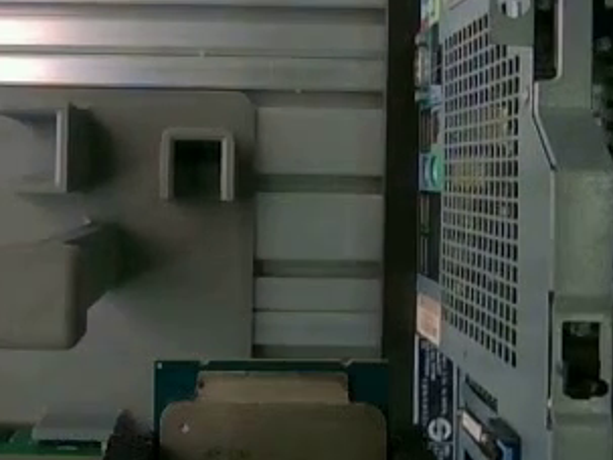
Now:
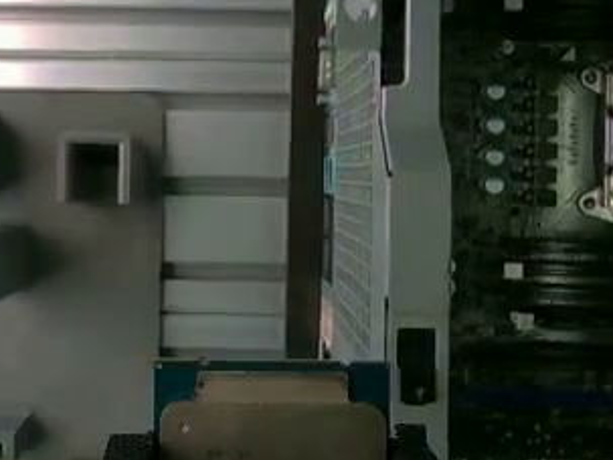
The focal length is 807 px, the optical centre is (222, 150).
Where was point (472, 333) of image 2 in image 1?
hidden
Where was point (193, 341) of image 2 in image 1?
[284, 338]
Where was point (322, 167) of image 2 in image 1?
[418, 164]
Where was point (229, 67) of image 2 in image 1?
[320, 65]
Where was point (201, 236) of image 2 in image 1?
[292, 233]
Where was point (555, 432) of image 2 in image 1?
out of view
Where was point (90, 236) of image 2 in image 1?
[182, 233]
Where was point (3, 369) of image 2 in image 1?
[95, 367]
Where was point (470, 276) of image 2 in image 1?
hidden
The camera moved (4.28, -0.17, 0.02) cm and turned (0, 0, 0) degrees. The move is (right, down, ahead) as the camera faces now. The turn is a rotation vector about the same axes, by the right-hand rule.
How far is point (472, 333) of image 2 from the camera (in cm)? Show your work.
Same point in image 1: hidden, so can't triangulate
Depth by eye ~ 35.5 cm
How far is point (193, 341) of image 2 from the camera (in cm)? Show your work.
Same point in image 1: (284, 338)
Lens distortion: small
Corrected for the turn = (284, 338) rotated by (0, 0, 0) degrees = (284, 338)
Disparity in x = 284 - 193 = 91 px
Pixels from centre = 284 - 222 = 62 px
Depth = (focal length * move right - pixels from centre * move ahead) / disparity = (807 * 4.28 - 62 * 0.02) / 91 = (3453.96 - 1.24) / 91 = 3452.72 / 91 = 37.9 cm
